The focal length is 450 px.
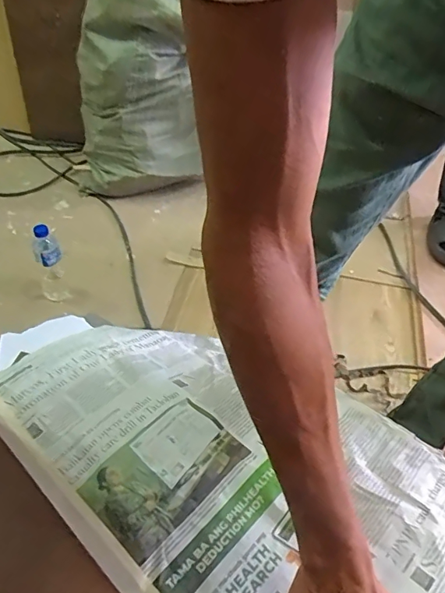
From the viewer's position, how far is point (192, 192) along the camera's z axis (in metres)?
1.470

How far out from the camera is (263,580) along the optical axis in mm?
399

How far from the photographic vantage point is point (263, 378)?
0.284m

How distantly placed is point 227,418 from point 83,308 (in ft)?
2.557

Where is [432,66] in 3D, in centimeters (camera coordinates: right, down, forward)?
(20.8, -22.7, 46.6)

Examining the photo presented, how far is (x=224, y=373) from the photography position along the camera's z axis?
575 millimetres

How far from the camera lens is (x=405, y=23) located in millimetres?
458

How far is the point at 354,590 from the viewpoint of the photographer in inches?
12.95

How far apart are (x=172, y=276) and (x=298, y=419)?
97.3cm

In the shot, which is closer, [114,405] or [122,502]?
[122,502]

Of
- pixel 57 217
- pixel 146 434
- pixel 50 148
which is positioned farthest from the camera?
pixel 50 148

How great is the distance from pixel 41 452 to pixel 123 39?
109.9 centimetres

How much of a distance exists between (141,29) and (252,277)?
117.2 cm

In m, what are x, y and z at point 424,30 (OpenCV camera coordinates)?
(0.193, -0.254, 0.454)

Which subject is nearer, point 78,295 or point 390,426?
point 390,426

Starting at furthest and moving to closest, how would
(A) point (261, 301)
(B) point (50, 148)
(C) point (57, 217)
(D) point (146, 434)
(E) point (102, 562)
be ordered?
1. (B) point (50, 148)
2. (C) point (57, 217)
3. (D) point (146, 434)
4. (E) point (102, 562)
5. (A) point (261, 301)

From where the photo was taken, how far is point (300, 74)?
0.728 feet

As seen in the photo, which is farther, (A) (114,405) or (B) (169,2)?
(B) (169,2)

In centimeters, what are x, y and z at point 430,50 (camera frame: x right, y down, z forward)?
(20.2, -23.9, 46.0)

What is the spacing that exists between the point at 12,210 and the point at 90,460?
1.074 meters

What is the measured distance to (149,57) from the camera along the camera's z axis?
4.031 feet

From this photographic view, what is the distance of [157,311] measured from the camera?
45.25 inches

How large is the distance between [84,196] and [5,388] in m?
1.034
